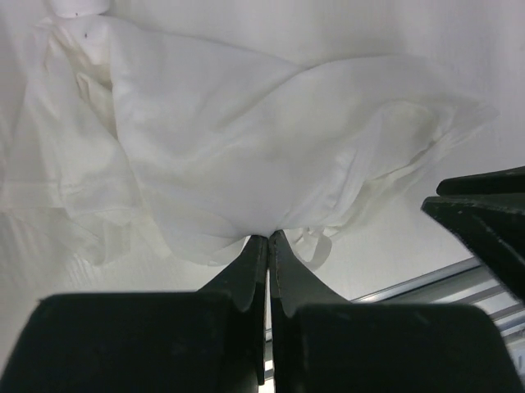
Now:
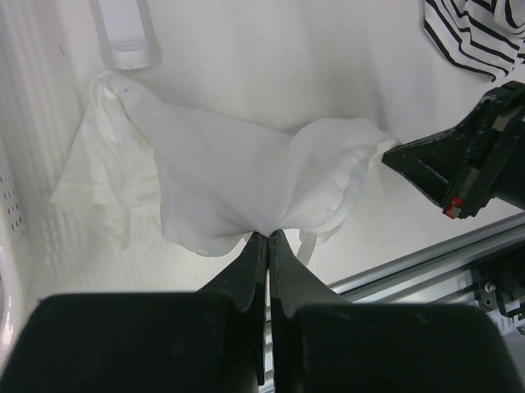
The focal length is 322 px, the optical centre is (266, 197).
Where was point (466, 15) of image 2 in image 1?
out of view
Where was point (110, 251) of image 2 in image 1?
[84, 266]
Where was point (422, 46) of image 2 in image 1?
out of view
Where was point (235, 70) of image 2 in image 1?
[239, 9]
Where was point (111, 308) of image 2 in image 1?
on the gripper
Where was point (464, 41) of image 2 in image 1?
out of view
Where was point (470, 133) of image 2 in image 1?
moved
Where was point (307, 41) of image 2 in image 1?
out of view
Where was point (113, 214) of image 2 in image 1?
[82, 219]
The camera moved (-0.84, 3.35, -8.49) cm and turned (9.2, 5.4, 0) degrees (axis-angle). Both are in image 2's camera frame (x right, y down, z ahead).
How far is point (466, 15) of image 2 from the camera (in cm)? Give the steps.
In image 1: out of view, so can't triangulate
Depth by eye ≈ 36.3 cm
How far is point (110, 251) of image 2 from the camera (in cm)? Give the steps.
In image 1: (84, 266)
Lens distortion: small
Corrected for the turn = (84, 266) rotated by (-9.2, -5.4, 0) degrees = (31, 329)
Shift in x = 31 − 110 = -79 px
Pixels from centre = 31 − 266 = -235 px
Depth = (focal length × move right − pixels from centre × move ahead) / shift = (322 × (-0.84) − (-235) × (-8.49)) / (-79) = (-270.48 − 1995.15) / (-79) = -2265.63 / (-79) = 28.7 cm
